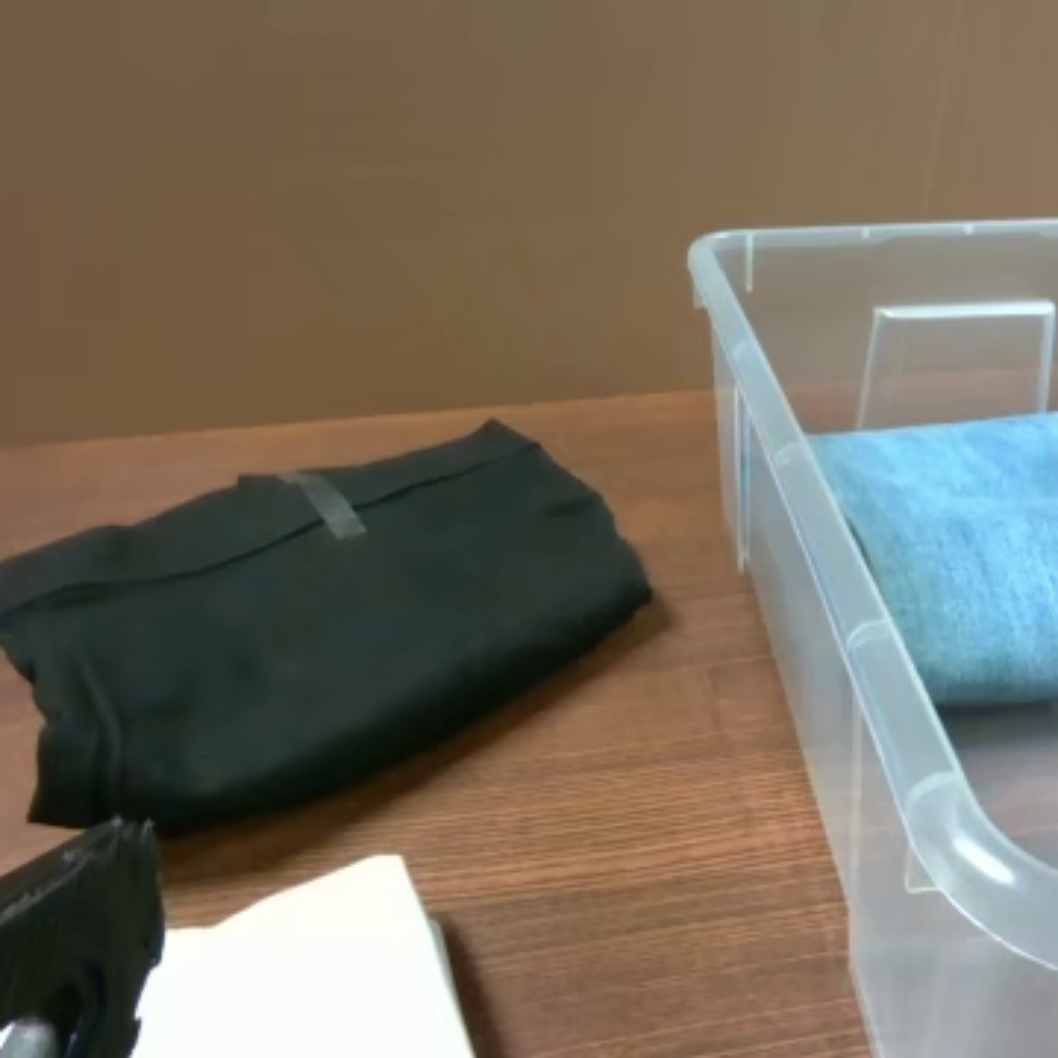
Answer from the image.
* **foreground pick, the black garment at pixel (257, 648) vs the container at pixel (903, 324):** the black garment
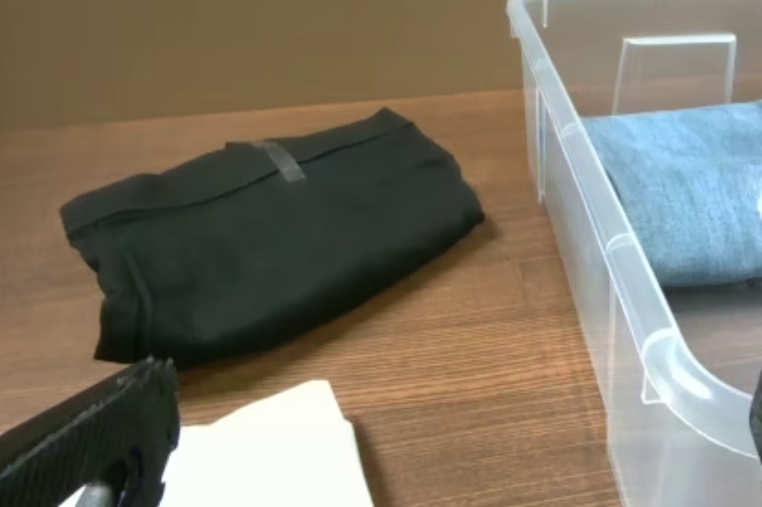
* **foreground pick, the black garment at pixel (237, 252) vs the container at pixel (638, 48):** the black garment
